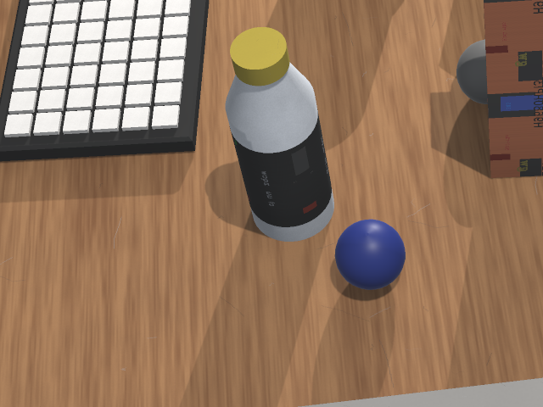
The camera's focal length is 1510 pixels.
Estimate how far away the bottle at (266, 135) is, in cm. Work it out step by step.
Physical size ≈ 4.8 cm
Opposite edges: (234, 144), (319, 123)
Size in the image = √((319 − 234)² + (144 − 123)²) = 88 px
Depth = focal length × physical size / size in the image = 1510 × 4.8 / 88 = 82.4 cm
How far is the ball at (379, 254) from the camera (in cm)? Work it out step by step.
Physical size ≈ 3.9 cm
Opposite edges: (335, 254), (405, 254)
Size in the image = 405 − 335 = 70 px
Depth = focal length × physical size / size in the image = 1510 × 3.9 / 70 = 84.1 cm
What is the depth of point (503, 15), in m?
0.783
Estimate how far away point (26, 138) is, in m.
0.948
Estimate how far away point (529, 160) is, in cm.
88.1
